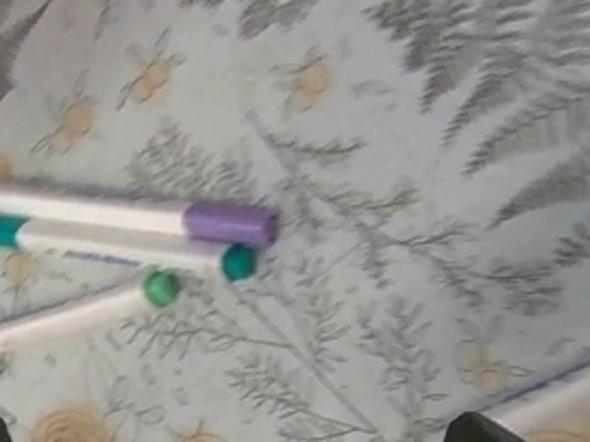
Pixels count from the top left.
The segment joining the surface at 214,255 and the surface at 527,9 has a length of 12.5 centimeters.
Seen from the camera, the surface at 214,255 lies at a depth of 31.8 centimeters.
Looking through the camera, the surface at 262,199 is about 32.6 centimeters away.
The surface at 242,345 is at a depth of 32.2 centimeters.
The distance of the surface at 318,96 from the surface at 262,199 is about 3.9 centimeters.
The distance between the lens and the surface at 318,96 is 32.3 centimeters.
The surface at 290,46 appears at a camera distance of 32.9 centimeters.
Along the camera's viewing axis, the surface at 527,9 is 30.2 centimeters out.
